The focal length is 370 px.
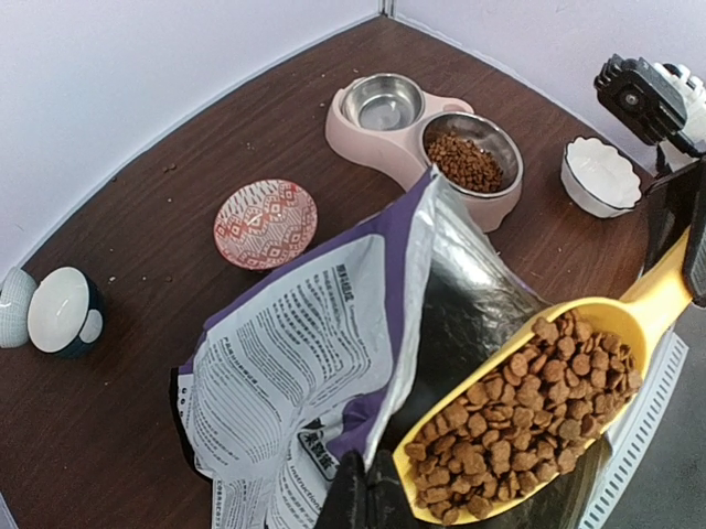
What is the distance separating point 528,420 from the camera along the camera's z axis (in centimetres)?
11.8

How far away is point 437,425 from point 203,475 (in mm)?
326

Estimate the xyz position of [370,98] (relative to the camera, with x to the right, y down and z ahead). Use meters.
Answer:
(0.011, -0.269, 0.521)

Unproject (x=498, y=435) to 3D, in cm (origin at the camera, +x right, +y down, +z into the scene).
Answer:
(4.8, 5.7, 11.8)

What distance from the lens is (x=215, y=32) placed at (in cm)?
49.5

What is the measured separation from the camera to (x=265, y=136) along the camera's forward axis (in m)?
0.526

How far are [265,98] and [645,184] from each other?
67.6 centimetres

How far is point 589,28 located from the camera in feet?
1.536

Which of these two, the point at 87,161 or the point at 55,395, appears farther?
the point at 87,161

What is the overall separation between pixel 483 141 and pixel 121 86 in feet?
1.789

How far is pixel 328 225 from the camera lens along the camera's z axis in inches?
17.97

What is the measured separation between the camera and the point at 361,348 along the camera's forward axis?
0.456ft

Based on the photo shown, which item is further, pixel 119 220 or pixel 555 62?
pixel 555 62

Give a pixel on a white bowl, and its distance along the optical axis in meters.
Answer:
(599, 174), 0.461 meters

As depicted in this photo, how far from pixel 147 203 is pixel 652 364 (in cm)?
73.6

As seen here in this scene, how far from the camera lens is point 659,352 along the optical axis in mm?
381

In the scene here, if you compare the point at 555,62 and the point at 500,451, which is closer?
the point at 500,451

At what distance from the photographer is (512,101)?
571 mm
